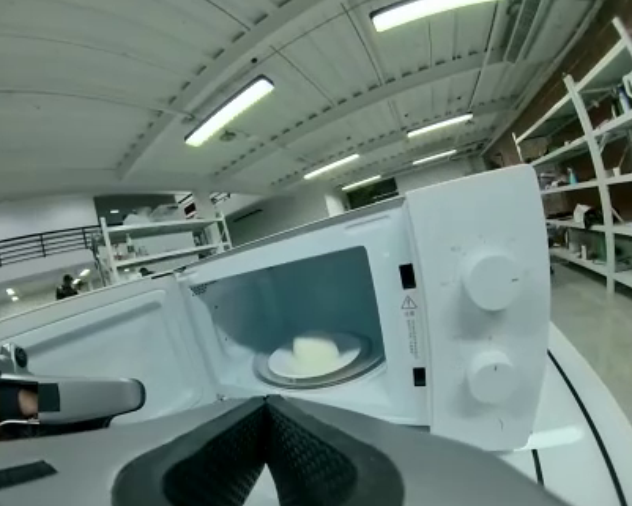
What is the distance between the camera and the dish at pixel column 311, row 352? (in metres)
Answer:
0.34
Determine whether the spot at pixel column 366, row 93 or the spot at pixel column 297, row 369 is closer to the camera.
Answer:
spot at pixel column 297, row 369
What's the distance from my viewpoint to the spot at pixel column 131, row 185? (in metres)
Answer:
2.88
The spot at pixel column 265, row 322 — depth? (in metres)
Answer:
0.52
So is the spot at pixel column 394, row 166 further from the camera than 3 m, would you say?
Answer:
Yes
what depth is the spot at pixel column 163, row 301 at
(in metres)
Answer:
0.30
